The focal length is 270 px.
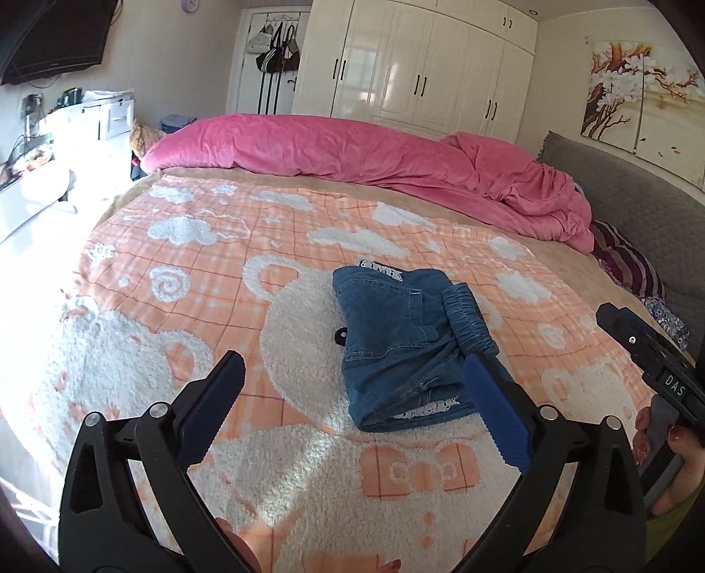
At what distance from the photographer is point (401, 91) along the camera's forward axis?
2144 millimetres

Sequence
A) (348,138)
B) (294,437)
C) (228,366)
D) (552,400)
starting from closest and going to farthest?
(228,366), (294,437), (552,400), (348,138)

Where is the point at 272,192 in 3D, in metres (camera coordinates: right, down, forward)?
(-0.186, -0.208, 0.597)

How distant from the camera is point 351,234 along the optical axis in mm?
495

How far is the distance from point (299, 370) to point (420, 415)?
11.8 centimetres

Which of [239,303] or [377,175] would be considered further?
[377,175]

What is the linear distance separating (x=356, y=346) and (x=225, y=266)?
221 mm

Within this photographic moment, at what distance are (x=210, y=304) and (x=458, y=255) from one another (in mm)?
438

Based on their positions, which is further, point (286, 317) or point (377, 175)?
point (377, 175)

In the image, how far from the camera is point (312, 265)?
0.390m

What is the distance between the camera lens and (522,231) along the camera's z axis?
77.9 cm

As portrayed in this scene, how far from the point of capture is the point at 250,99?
102.56 inches

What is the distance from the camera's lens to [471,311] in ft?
0.869

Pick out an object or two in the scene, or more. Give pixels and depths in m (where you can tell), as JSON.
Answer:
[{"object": "striped pillow", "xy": [626, 259]}, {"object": "grey headboard", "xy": [626, 198]}, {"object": "rumpled pink duvet", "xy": [396, 162], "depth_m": 0.794}, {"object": "blue denim pants", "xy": [396, 348], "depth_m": 0.222}, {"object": "orange checked blanket", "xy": [176, 273], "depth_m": 0.310}]

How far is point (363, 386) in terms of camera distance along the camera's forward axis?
19.9 centimetres

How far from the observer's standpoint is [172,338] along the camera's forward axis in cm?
23.0

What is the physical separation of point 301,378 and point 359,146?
756 millimetres

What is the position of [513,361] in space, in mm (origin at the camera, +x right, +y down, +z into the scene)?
(208, 103, 296)
